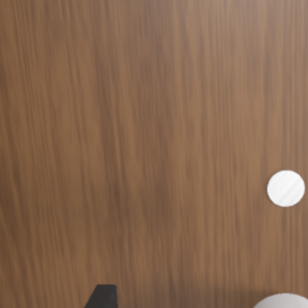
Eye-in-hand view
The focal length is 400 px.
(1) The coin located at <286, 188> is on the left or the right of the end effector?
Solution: Right.
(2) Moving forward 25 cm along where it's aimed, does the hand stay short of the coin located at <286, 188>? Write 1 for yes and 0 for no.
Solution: 0
